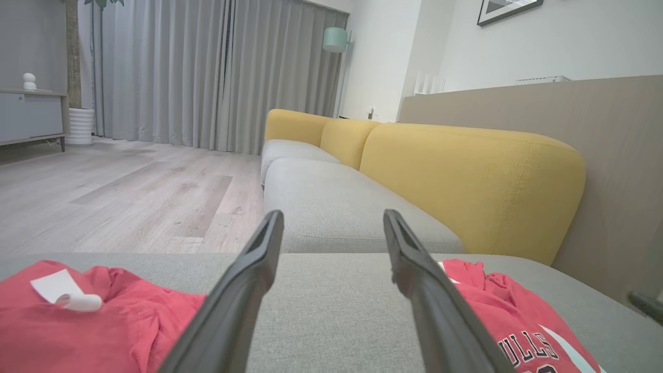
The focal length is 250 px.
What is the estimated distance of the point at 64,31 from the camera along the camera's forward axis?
2.12m

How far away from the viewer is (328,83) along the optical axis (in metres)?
3.51

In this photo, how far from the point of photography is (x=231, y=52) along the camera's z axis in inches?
122.75

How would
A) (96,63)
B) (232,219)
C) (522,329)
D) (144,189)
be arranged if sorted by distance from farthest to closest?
(96,63) → (144,189) → (232,219) → (522,329)

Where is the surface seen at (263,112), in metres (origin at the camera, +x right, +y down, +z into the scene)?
(-0.928, -1.165, 3.402)

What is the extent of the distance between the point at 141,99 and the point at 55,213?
97.46 inches

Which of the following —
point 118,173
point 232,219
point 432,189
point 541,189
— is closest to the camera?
point 541,189

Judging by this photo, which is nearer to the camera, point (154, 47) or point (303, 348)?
point (303, 348)

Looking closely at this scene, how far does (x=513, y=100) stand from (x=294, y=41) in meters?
3.03

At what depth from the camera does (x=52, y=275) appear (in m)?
0.20

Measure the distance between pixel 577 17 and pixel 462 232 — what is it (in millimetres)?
1129

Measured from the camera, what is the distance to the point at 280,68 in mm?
3309

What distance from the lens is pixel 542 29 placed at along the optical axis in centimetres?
117.4

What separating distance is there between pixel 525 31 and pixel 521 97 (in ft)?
1.86

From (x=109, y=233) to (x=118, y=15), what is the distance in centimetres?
312.6

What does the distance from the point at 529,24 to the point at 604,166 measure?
970 millimetres

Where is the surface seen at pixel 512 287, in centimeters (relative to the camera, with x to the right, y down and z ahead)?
(24.4, 12.1, 33.6)

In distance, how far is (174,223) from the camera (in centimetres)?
123.4

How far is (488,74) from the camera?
1.47m

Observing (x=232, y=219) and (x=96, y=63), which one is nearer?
(x=232, y=219)

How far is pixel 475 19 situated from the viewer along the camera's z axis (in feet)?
5.21

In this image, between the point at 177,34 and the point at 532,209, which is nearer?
the point at 532,209

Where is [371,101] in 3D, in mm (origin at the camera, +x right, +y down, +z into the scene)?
(366, -916, 2378)
